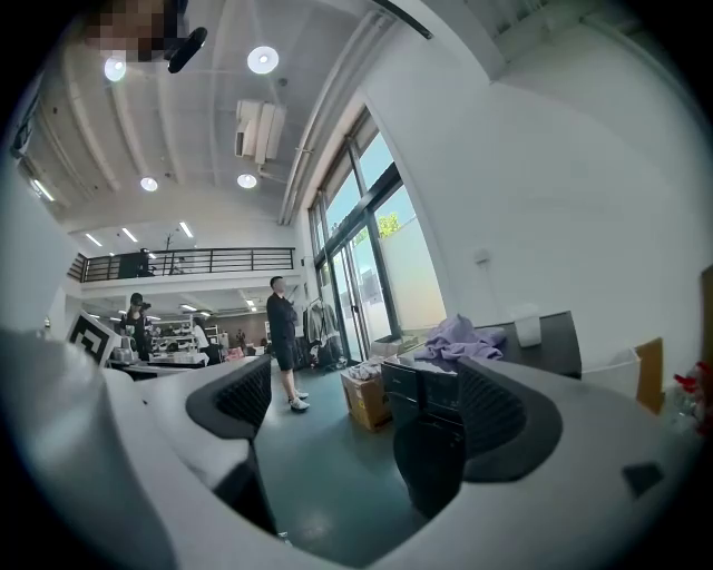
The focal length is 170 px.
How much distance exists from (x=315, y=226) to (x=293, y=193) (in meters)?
1.209

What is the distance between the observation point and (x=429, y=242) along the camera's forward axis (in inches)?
50.90

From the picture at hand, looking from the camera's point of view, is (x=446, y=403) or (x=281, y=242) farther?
(x=281, y=242)

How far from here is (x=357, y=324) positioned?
2963 mm

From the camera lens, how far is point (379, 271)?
92.22 inches

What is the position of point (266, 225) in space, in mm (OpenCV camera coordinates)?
(-3052, -1819, 4948)

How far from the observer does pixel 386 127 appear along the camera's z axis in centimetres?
154.8

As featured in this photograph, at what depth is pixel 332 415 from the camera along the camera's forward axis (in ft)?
5.029

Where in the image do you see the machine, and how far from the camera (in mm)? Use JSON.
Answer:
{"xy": [438, 391], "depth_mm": 367}

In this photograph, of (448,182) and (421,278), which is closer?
(448,182)

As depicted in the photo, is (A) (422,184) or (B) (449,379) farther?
(A) (422,184)

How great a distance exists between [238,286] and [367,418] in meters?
4.900

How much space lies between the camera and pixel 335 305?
367.4 centimetres

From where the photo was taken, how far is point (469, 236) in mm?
1019

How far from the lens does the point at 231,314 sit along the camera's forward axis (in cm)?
466.9

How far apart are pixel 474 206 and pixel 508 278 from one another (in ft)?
1.735

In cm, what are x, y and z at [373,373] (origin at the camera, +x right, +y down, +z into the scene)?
(11.9, 79.1, 131.7)

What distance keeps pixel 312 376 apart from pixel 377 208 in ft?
10.822
